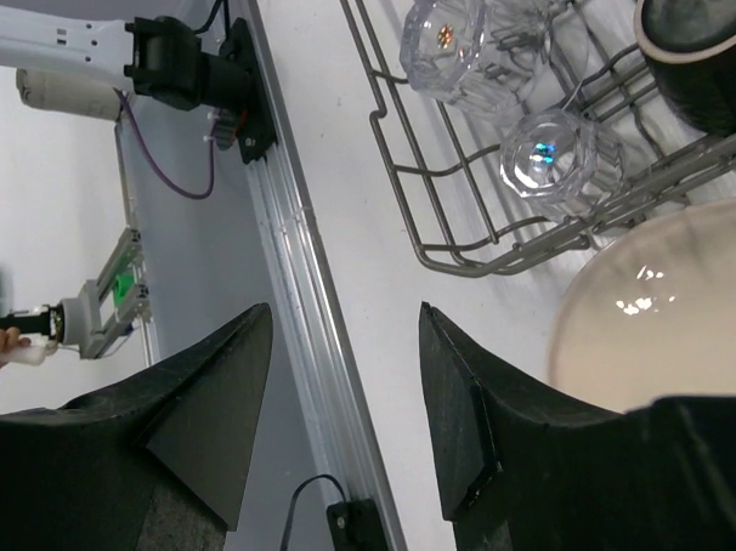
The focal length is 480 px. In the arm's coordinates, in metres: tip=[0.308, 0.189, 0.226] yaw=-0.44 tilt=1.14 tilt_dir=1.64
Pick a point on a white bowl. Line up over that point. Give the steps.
White bowl: at (646, 331)
Spot straight below the gripper: (605, 297)
Error right in the picture ≈ 0.022 m
Error up in the picture ≈ -0.019 m
Picture right, in the arm's axes = (cos(yaw), sin(yaw)) = (cos(-0.44), sin(-0.44)) = (0.905, -0.426)
Picture up, in the arm's axes = (-sin(yaw), cos(yaw)) = (0.426, 0.905)
Move = error right * picture right + error up * picture up = 0.022 * (0.905, -0.426) + (-0.019) * (0.426, 0.905) = (0.012, -0.027) m
Target = tip + move = (0.308, 0.189) + (0.012, -0.027) = (0.320, 0.162) m
Length of the move = sqrt(0.012^2 + (-0.027)^2) = 0.030 m
Already lined up (within 0.02 m)? 0.030 >= 0.02, so no
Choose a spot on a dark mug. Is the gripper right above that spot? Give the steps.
Dark mug: at (686, 13)
Spot straight below the gripper: (605, 297)
Error right in the picture ≈ 0.065 m
Error up in the picture ≈ 0.118 m
Picture right, in the arm's axes = (cos(yaw), sin(yaw)) = (cos(-0.44), sin(-0.44)) = (0.905, -0.426)
Picture up, in the arm's axes = (-sin(yaw), cos(yaw)) = (0.426, 0.905)
Move = error right * picture right + error up * picture up = 0.065 * (0.905, -0.426) + 0.118 * (0.426, 0.905) = (0.109, 0.079) m
Target = tip + move = (0.308, 0.189) + (0.109, 0.079) = (0.417, 0.268) m
Length of the move = sqrt(0.109^2 + 0.079^2) = 0.135 m
Lined up (within 0.02 m)? 0.135 >= 0.02, so no
